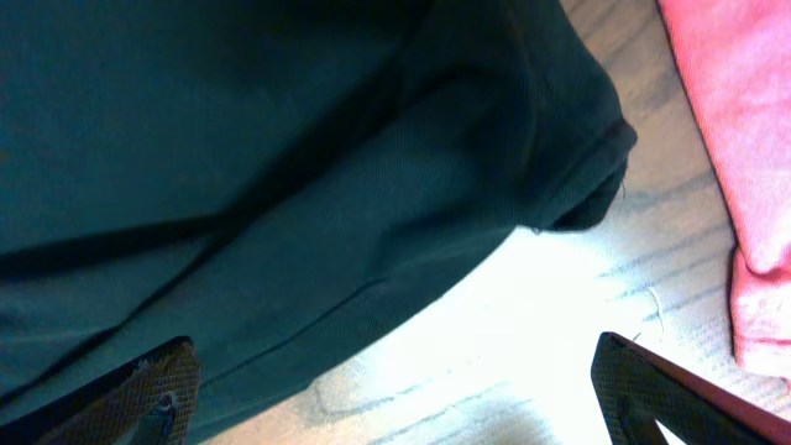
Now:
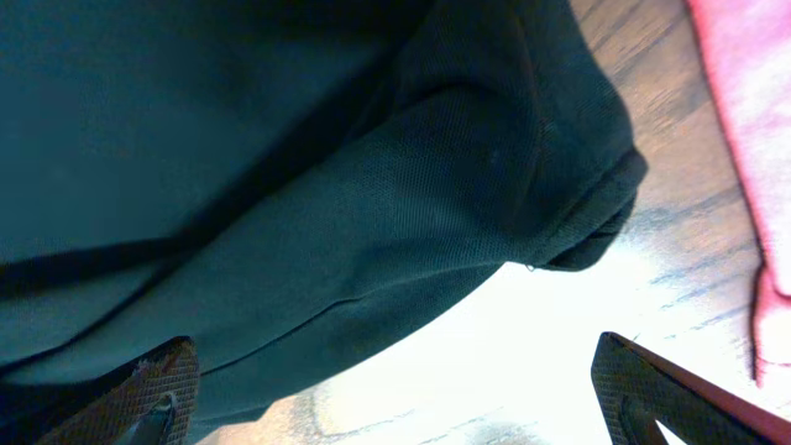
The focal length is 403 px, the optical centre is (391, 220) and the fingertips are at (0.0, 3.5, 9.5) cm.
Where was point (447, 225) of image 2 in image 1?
[461, 197]
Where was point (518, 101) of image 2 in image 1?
[516, 81]
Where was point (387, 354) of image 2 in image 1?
[408, 326]
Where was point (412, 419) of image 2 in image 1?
[414, 396]
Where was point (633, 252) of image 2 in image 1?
[617, 233]
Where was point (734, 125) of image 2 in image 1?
[705, 113]
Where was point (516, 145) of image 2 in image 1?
[516, 119]
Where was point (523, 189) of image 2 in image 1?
[525, 158]
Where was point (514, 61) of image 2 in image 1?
[510, 45]
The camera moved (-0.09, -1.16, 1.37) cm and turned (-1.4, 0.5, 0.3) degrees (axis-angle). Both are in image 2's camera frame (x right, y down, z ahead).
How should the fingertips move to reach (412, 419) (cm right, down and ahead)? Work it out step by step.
Same point in image 1: (414, 396)
Lens distortion: small
With the camera's turn undone = (414, 396) rotated by (1.4, -0.5, -0.3) degrees = (411, 384)
Parallax in y = 384 - 419 = -35 px
Pixels from centre = 384 - 220 = 164 px
Depth = (focal length · move down - pixels from centre · move ahead) / parallax = (403 · (-1.16) - 164 · 1.37) / (-35) = (-467.48 - 224.68) / (-35) = -692.16 / (-35) = 19.8 cm
Right of the camera = (x - centre x) · depth / focal length = (412 - 391) · 19.8 / 403 = 1.0 cm
Down from the camera = (y - centre y) · depth / focal length = (419 - 220) · 19.8 / 403 = 9.8 cm
Offset = (right, down, depth) - fingertips = (1.0, 9.8, 19.8) - (0.0, 3.5, 9.5) = (1.0, 6.3, 10.3) cm
Between the fingers? no
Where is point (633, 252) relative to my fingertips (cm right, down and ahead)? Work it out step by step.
Same point in image 1: (617, 233)
Lens distortion: small
With the camera's turn undone = (617, 233) rotated by (1.4, -0.5, -0.3) degrees = (612, 222)
Parallax in y = 222 - 252 = -30 px
Pixels from centre = 222 - 220 = 2 px
Depth = (focal length · move down - pixels from centre · move ahead) / parallax = (403 · (-1.16) - 2 · 1.37) / (-30) = (-467.48 - 2.74) / (-30) = -470.22 / (-30) = 15.7 cm
Right of the camera = (x - centre x) · depth / focal length = (633 - 391) · 15.7 / 403 = 9.4 cm
Down from the camera = (y - centre y) · depth / focal length = (252 - 220) · 15.7 / 403 = 1.2 cm
Offset = (right, down, depth) - fingertips = (9.4, 1.2, 15.7) - (0.0, 3.5, 9.5) = (9.4, -2.3, 6.2) cm
Between the fingers? no
